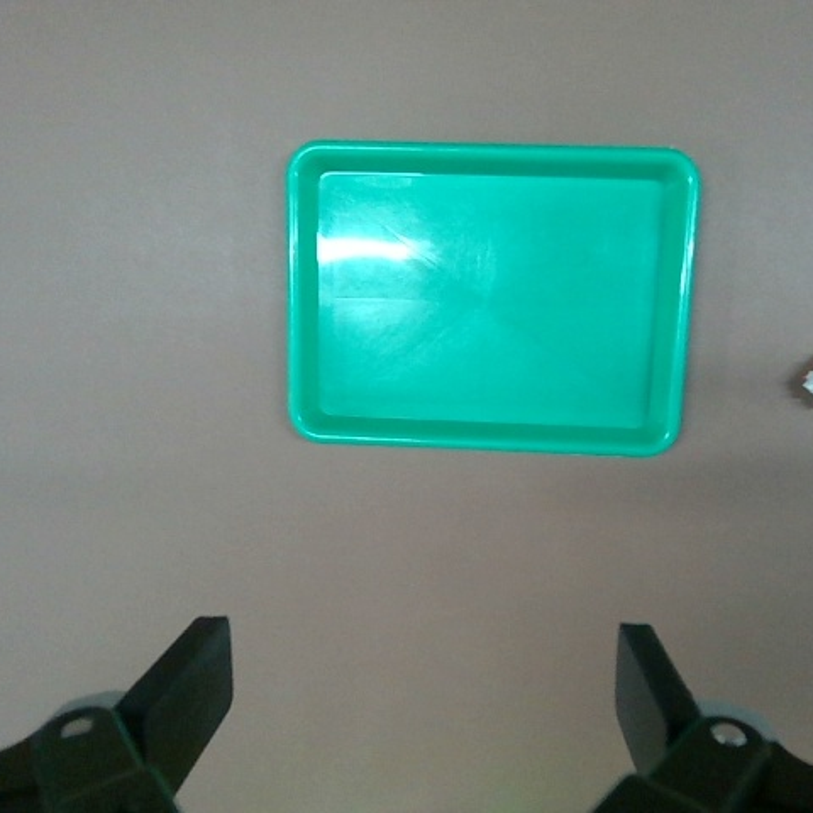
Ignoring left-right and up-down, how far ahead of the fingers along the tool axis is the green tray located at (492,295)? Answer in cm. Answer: 42.2
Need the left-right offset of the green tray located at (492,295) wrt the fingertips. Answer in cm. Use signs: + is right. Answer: 3.2
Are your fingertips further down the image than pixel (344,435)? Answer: yes
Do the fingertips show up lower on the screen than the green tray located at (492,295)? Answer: yes
